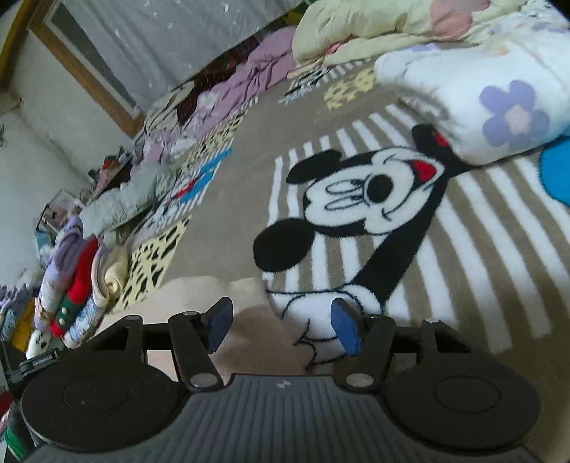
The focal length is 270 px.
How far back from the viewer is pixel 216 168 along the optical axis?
0.526m

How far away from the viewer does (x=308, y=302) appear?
16.8cm

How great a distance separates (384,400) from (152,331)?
0.076 metres

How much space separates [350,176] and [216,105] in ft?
3.158

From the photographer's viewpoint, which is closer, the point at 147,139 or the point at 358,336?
the point at 358,336

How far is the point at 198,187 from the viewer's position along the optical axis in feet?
1.674

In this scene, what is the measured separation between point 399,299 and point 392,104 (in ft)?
0.791

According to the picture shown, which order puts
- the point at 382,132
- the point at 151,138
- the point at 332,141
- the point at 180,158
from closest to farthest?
the point at 382,132 → the point at 332,141 → the point at 180,158 → the point at 151,138

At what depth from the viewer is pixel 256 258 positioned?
233 millimetres

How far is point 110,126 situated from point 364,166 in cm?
196.9

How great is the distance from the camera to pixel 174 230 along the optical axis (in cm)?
43.6

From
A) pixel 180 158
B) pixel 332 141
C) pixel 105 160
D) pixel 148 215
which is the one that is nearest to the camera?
pixel 332 141

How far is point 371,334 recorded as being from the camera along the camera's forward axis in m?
0.080

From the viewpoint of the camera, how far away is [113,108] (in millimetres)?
1399

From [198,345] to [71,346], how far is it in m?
0.573

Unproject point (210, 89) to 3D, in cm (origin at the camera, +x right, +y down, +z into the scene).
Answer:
(-33.4, -70.7, 107.0)

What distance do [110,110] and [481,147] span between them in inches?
79.55

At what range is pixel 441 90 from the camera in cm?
12.6

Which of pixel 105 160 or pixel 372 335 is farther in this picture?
pixel 105 160

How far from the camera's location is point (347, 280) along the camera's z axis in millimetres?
161

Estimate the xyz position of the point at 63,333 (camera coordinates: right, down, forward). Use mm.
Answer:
(-457, 195, 387)

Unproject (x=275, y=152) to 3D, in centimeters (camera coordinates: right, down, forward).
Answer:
(-0.9, -12.9, 37.4)

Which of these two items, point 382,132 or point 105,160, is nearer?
point 382,132
